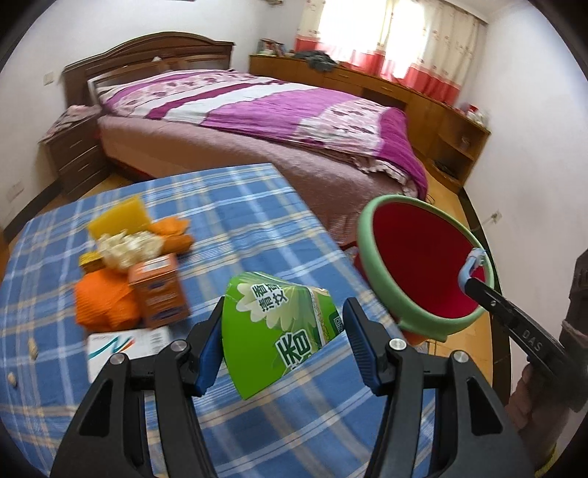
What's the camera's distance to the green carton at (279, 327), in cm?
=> It's about 9.4 cm away.
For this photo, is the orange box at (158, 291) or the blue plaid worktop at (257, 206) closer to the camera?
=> Should be the orange box.
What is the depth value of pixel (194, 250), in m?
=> About 0.257 m.
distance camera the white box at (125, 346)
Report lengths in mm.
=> 144 mm.
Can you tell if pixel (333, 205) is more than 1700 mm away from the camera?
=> No.
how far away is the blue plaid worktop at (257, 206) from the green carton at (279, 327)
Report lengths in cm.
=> Looks like 25.9 cm.
